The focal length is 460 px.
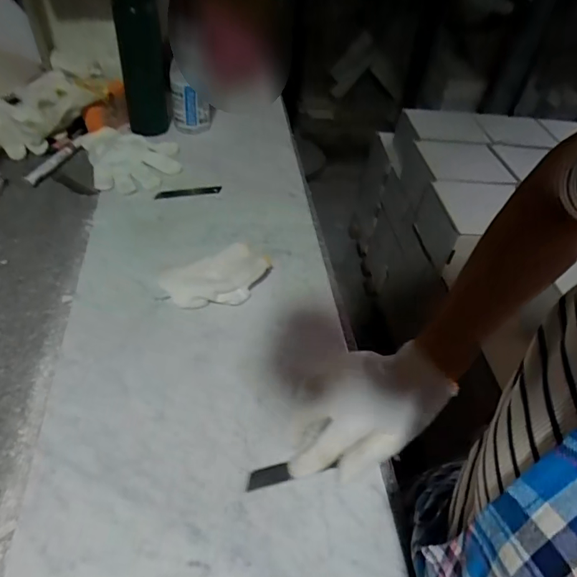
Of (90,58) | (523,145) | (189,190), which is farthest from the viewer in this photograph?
(523,145)

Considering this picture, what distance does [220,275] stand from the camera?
1.751ft

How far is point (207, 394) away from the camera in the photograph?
461 millimetres

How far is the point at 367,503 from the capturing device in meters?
0.405

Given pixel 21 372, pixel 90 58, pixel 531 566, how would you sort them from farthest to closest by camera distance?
1. pixel 90 58
2. pixel 21 372
3. pixel 531 566

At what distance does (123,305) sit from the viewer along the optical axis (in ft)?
1.745

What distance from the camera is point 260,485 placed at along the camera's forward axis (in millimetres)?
406

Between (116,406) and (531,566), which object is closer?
(531,566)

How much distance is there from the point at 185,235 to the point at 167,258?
61 mm

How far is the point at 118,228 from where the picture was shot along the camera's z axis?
634 millimetres

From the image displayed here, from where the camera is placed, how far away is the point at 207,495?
39.4 cm

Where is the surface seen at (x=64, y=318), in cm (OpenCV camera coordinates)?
(-25.4, 3.4, 52.4)

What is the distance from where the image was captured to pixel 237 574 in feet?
1.171

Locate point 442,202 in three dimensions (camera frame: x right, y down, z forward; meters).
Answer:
(0.427, -0.240, 1.283)

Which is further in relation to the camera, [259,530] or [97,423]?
[97,423]

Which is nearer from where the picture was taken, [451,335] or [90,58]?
[451,335]

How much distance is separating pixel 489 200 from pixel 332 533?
3.878 ft

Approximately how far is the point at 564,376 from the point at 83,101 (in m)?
0.807

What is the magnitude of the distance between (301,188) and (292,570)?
549 mm

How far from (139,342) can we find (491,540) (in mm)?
392

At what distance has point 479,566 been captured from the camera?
0.638 ft

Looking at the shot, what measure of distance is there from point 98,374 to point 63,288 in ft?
0.506

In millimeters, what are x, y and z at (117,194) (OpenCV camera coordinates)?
(-254, -140, 685)
